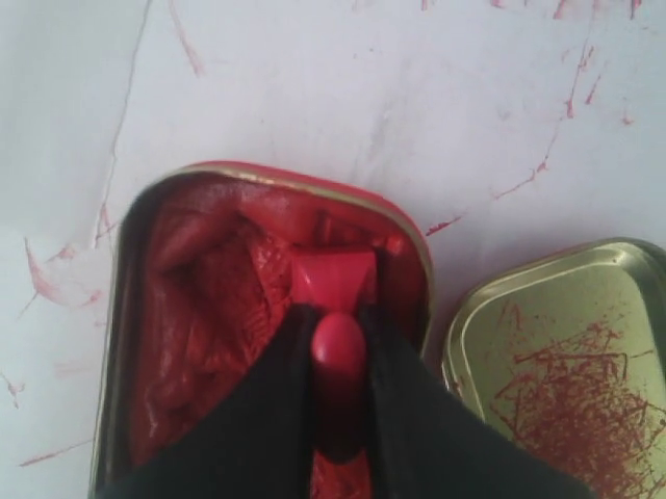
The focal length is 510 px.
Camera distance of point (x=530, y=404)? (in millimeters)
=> ~174mm
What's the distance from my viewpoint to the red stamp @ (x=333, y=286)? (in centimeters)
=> ~11.3cm
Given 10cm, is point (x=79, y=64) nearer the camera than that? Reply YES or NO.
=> NO
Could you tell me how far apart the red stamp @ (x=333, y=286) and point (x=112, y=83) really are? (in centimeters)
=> ~9.9cm
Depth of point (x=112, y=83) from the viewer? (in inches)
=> ~6.2in
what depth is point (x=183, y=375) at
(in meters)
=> ~0.146m
